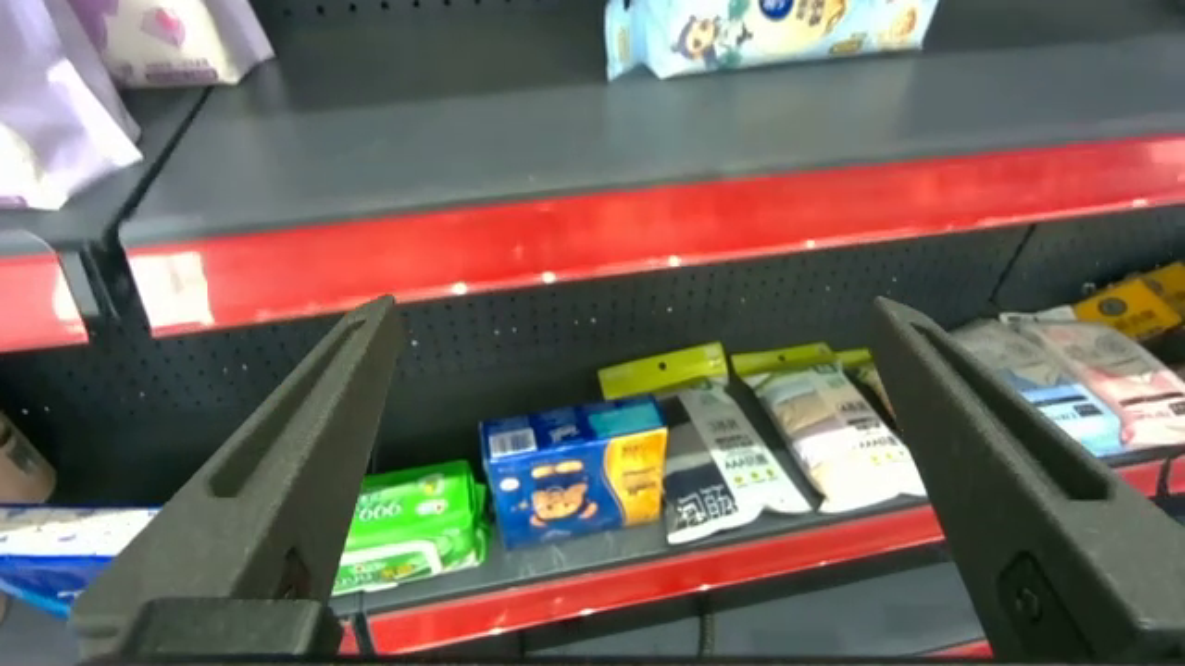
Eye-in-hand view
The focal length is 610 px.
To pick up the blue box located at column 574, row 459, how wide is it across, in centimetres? Looks like 15.7 centimetres.
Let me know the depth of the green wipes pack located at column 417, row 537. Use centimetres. Depth: 52.0 centimetres.
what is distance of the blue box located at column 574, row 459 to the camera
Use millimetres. Around 527 millimetres.
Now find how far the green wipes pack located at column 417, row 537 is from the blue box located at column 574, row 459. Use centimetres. Somewhere around 15.1 centimetres.
